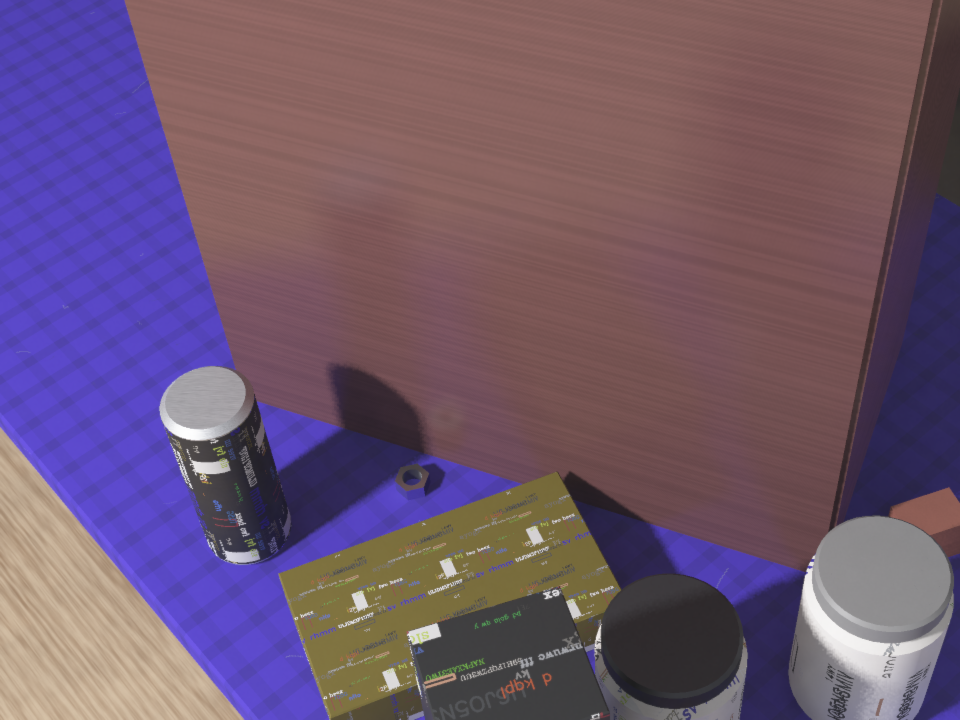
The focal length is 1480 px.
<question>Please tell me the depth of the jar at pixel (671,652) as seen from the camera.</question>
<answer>74.3 cm</answer>
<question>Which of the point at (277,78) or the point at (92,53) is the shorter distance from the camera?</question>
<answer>the point at (277,78)</answer>
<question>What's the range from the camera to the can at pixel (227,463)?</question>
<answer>82.7 cm</answer>
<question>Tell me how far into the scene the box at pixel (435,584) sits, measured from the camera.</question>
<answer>84.5 cm</answer>
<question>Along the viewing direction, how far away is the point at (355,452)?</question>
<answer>95.8 cm</answer>
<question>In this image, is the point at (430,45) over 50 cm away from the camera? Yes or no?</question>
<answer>yes</answer>
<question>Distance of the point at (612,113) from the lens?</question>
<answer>67.3 cm</answer>
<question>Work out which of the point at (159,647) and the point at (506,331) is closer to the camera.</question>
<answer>the point at (506,331)</answer>
